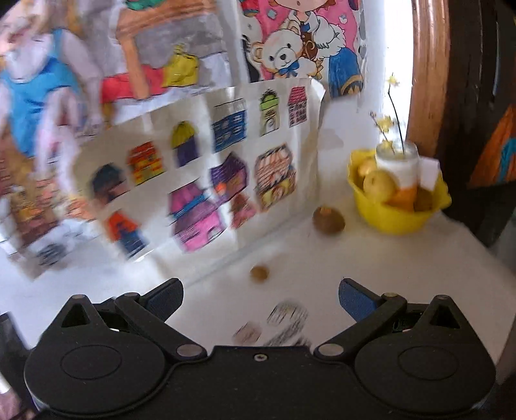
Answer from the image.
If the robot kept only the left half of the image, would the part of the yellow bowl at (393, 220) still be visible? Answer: no
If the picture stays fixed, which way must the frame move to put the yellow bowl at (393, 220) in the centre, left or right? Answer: right
